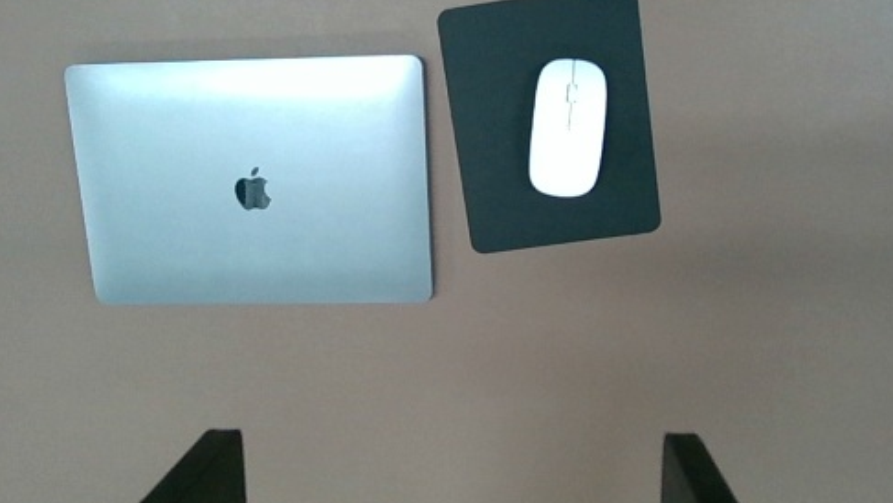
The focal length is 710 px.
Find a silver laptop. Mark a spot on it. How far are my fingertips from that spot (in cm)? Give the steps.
Where the fingertips would meet: pixel (452, 469), depth ≈ 16.4 cm
Silver laptop: pixel (244, 182), depth ≈ 60.7 cm
Forward = object depth − fingertip depth = 60.7 − 16.4 = 44.3 cm
Right of the fingertips ≈ -20.6 cm
Down from the fingertips ≈ -7.8 cm
Total distance = √(forward² + right² + down²) = √(44.3² + (-20.6)² + (-7.8)²) = 49.5 cm
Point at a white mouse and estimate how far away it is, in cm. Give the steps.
Location: (571, 87)
Edges: (561, 197), (574, 60)
Size in the image = √((574 − 561)² + (197 − 60)²) = 138 px
Actual size ≈ 11.0 cm
Depth = focal length × actual size ÷ size in the image = 710 × 11.0 ÷ 138 = 56.6 cm
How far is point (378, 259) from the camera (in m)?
0.618
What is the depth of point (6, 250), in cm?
63.4
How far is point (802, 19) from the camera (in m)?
0.574
